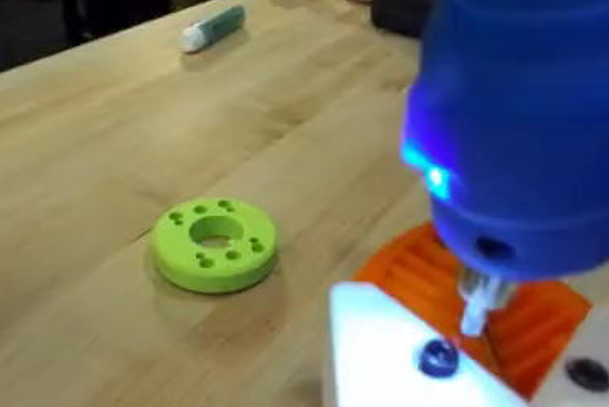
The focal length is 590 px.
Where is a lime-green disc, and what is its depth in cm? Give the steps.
Position in the image: (214, 242)
Opposite edges: (152, 245), (276, 245)
Size in the image = 276 - 152 = 124 px
True size ≈ 8.5 cm
Depth = focal length · true size / size in the image = 590 · 8.5 / 124 = 40.4 cm
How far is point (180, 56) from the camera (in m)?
0.720
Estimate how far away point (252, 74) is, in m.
0.693
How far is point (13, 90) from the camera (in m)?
0.615
